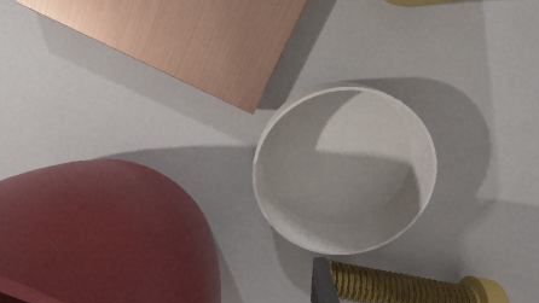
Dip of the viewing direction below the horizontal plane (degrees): 71°
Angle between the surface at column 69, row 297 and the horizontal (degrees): 89°
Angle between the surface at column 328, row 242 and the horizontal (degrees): 88°
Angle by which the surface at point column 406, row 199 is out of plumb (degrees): 4°
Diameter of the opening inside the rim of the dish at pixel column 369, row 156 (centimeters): 7.9 cm
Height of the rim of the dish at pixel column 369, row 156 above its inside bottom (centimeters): 2.4 cm
